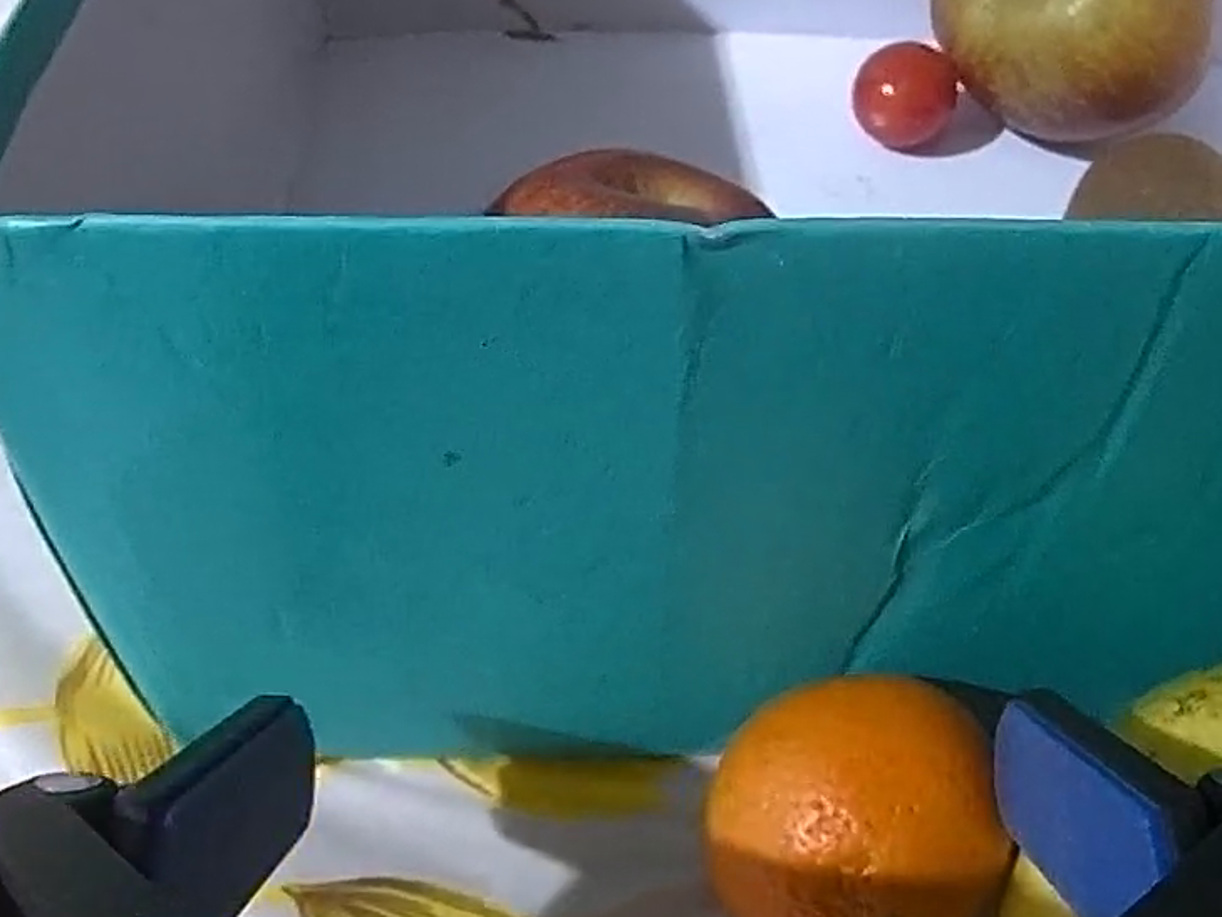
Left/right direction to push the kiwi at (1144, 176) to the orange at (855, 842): left.
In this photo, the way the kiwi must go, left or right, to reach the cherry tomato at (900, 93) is left.
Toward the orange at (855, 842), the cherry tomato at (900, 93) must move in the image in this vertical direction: down.
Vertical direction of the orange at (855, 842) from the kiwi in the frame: down
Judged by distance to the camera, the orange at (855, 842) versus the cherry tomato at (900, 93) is closer.
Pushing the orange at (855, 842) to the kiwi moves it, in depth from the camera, farther
